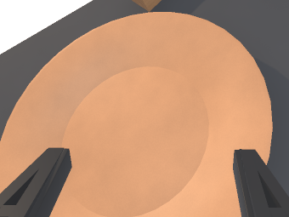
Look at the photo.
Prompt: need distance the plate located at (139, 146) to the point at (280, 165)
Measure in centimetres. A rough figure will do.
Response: About 10 cm

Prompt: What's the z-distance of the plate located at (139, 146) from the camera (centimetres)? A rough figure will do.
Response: About 26 cm

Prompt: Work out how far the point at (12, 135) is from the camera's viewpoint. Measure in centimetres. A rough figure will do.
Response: About 30 cm

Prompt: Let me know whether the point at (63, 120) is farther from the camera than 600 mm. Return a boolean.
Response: False

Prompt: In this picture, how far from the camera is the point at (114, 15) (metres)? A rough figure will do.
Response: About 0.34 m

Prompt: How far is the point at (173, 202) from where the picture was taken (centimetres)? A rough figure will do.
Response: About 23 cm

